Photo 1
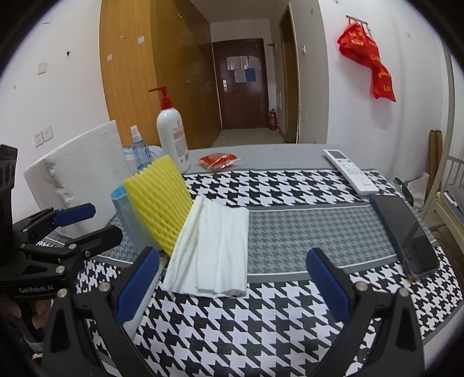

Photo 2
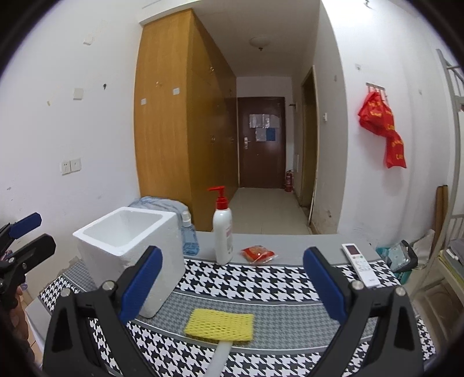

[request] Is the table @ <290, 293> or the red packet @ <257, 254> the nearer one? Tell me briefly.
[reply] Should be the table.
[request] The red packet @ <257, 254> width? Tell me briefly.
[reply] Approximately 7.6 cm.
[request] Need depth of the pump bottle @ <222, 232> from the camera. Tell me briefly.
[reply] Maybe 41.0 cm.
